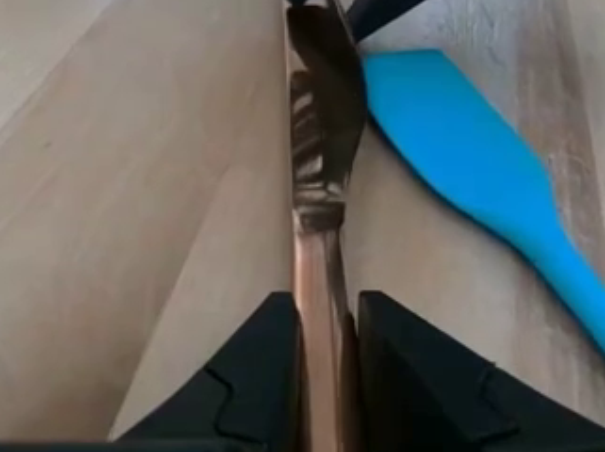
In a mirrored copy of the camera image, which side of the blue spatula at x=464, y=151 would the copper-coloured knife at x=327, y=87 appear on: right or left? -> right
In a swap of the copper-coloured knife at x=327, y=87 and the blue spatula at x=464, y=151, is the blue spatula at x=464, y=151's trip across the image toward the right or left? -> left
